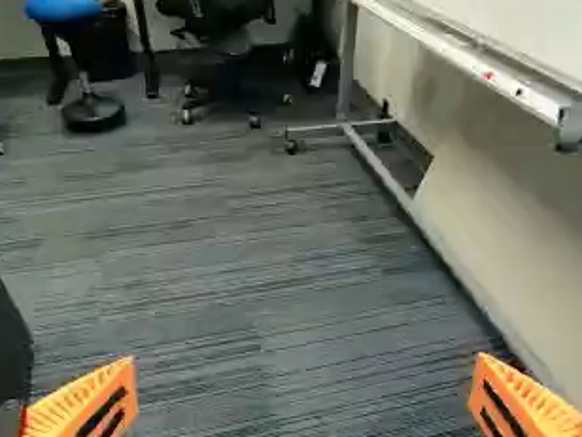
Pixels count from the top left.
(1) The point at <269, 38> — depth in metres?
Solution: 3.21
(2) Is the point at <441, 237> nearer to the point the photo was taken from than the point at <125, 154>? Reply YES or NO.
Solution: YES
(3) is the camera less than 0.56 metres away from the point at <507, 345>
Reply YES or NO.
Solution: NO
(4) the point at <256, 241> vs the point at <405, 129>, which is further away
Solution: point at <405, 129>
